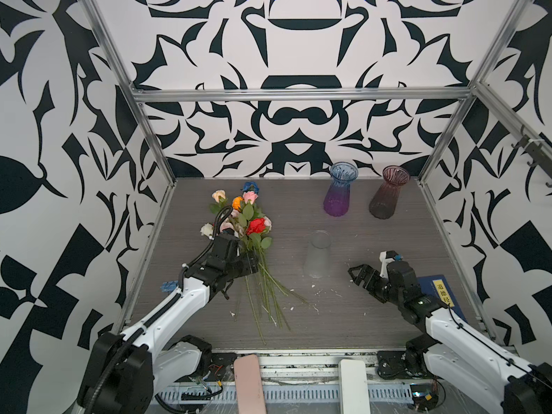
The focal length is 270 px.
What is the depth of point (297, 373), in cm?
74.5
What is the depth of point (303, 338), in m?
0.814
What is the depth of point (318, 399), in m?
0.706
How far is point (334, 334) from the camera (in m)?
0.816
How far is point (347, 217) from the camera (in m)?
1.103
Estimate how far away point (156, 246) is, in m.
1.037
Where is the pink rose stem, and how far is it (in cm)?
(249, 197), 104.1 cm
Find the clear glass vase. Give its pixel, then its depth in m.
(317, 265), 0.954 m
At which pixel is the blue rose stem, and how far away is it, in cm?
(248, 186), 110.8 cm
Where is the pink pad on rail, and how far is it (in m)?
(250, 397), 0.683 m
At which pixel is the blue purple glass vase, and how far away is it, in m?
(337, 195), 1.105 m
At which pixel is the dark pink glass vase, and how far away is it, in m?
(383, 204), 1.050 m
